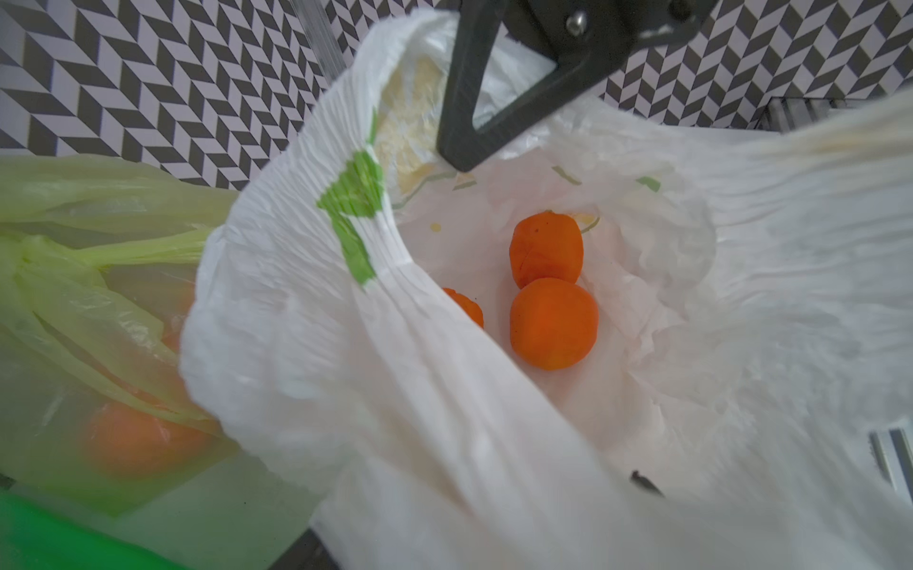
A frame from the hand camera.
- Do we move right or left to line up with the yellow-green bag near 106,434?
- left
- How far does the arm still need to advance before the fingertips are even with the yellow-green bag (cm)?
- 8.5 centimetres
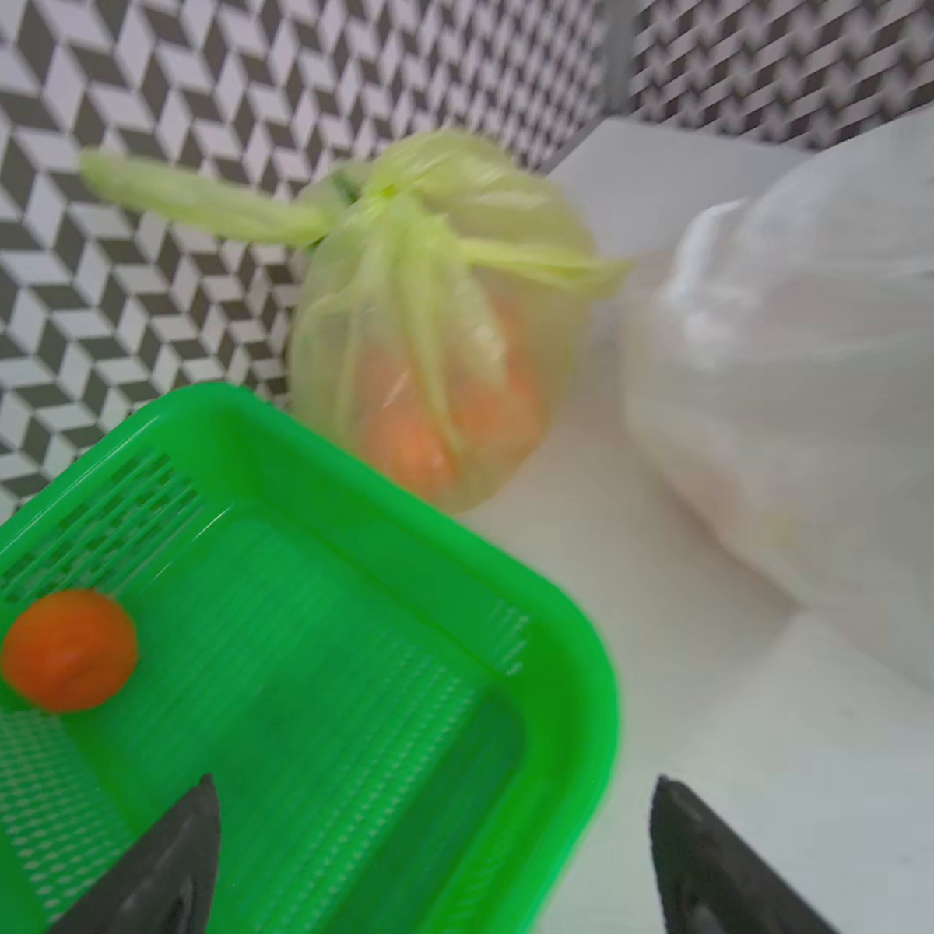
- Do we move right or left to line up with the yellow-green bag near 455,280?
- right
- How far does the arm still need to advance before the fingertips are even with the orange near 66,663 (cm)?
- 18.1 centimetres
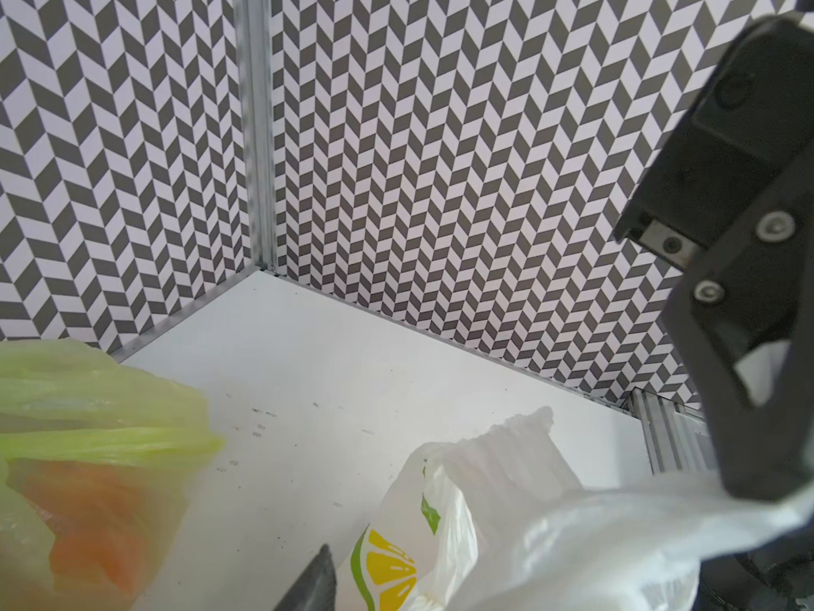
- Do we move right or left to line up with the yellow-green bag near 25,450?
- left
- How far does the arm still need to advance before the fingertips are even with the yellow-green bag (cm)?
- 10.8 centimetres
